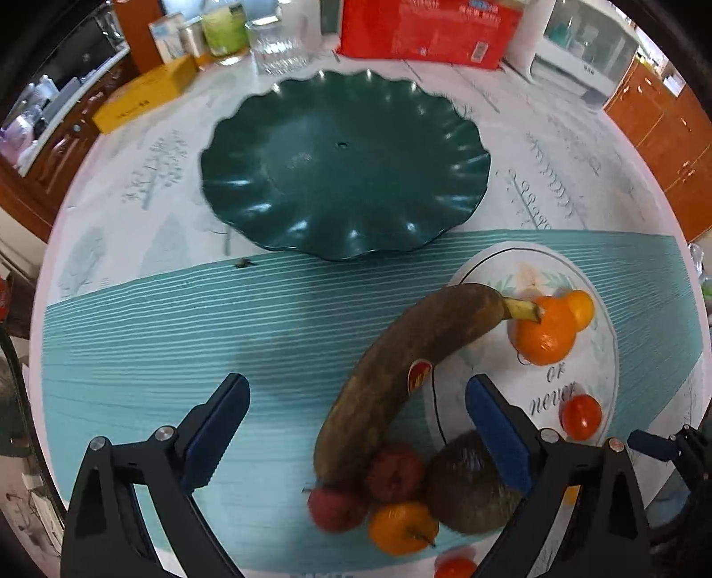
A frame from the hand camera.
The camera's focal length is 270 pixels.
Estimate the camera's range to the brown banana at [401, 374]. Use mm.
It's about 127 millimetres away.

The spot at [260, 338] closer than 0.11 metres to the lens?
no

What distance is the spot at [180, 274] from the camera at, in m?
Estimated at 0.177 metres.

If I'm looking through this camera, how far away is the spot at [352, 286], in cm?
Depth: 17.7 centimetres.

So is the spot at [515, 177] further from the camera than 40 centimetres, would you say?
no

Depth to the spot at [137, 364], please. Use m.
The spot at [137, 364] sits about 0.155 metres away.

